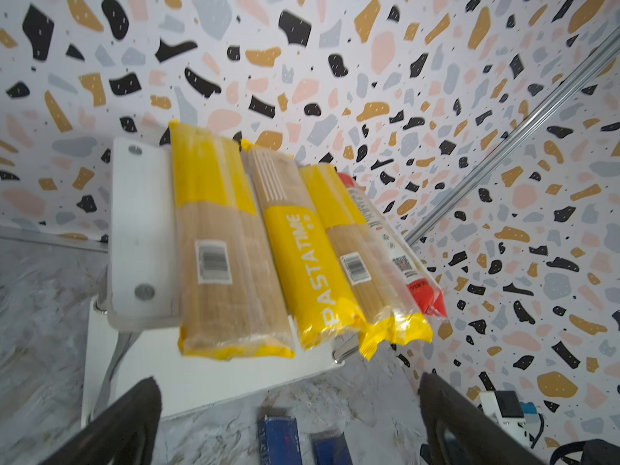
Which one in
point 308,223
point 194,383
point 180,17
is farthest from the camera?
point 194,383

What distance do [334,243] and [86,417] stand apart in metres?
0.377

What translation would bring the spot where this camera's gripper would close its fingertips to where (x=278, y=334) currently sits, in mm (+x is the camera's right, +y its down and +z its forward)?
(-17, 18, 98)

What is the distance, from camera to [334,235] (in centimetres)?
33.5

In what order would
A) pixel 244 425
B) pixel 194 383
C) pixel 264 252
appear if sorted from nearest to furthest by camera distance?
pixel 264 252, pixel 194 383, pixel 244 425

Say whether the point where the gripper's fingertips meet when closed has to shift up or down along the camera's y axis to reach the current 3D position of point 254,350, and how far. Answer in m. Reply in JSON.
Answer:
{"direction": "down", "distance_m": 0.026}

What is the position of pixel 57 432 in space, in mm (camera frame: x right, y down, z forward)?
(-345, 254, 321)

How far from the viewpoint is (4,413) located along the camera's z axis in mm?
304

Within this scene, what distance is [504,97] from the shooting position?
0.668 m

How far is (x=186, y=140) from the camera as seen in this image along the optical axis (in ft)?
0.923

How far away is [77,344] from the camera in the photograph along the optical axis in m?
0.395

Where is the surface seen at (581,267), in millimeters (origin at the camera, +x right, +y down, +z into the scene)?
(610, 76, 636)

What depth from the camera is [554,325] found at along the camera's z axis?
65.3 centimetres

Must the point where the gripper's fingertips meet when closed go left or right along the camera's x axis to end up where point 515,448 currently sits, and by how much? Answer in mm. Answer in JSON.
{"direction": "right", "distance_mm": 55}

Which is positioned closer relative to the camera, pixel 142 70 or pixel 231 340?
pixel 231 340

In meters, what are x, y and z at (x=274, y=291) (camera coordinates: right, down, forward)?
(-0.031, 0.046, 0.214)

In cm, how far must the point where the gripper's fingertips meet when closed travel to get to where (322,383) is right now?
59.9

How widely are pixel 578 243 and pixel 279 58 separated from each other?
0.756 meters

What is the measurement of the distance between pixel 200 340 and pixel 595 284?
83.0cm

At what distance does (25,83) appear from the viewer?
34.2 centimetres

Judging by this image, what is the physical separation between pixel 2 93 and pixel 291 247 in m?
0.461

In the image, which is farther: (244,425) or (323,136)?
(323,136)

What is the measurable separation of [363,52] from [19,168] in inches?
24.36

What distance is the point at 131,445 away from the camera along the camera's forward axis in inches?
2.88

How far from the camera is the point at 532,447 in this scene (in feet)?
2.117

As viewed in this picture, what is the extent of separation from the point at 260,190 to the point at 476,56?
546mm

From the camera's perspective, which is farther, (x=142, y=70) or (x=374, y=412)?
(x=374, y=412)
